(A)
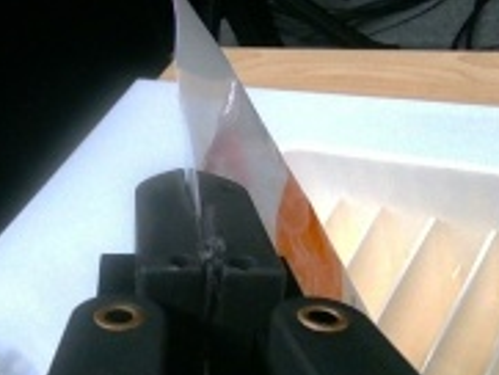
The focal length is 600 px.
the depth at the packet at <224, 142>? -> Close to 12.6 cm.
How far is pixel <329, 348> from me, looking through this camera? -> Pixel <329, 348> sits about 7.0 cm away.
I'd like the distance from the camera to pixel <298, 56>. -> It's roughly 60.5 cm from the lens.
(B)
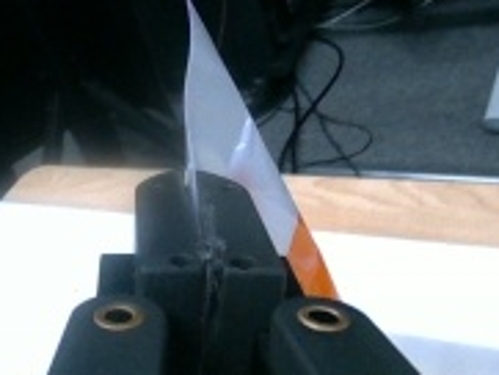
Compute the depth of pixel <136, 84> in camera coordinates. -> 166.5 cm.
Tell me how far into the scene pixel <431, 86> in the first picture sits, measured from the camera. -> The camera is 50.4 cm from pixel <431, 86> in the first picture.
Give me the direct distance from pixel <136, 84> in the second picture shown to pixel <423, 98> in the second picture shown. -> It comes to 73.8 cm.
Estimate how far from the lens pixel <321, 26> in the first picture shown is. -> It's roughly 161.8 cm from the lens.
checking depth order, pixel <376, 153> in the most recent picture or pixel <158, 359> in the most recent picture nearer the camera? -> Pixel <158, 359> in the most recent picture is closer to the camera.
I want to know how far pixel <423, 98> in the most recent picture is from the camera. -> 158.2 cm or so.
